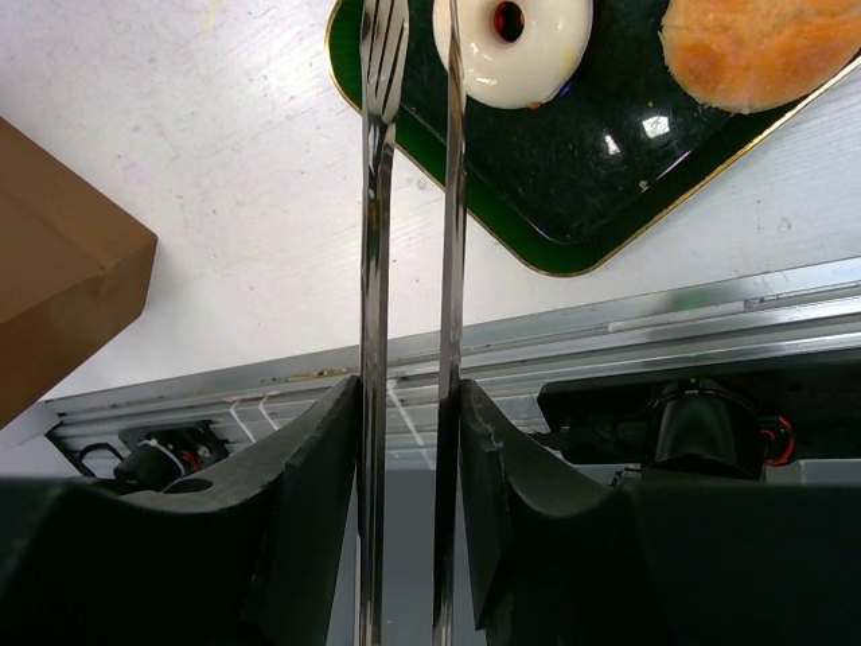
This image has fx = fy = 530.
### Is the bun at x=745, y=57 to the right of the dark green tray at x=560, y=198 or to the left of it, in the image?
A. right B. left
A

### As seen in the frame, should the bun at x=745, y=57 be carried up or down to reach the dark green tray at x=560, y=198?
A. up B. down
B

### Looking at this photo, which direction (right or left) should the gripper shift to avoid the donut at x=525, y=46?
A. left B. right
A

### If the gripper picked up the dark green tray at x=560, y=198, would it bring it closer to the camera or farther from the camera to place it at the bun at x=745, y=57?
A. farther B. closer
B

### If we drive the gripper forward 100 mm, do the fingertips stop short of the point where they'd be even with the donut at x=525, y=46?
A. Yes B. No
A

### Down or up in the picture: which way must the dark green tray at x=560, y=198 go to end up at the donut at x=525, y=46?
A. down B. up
B

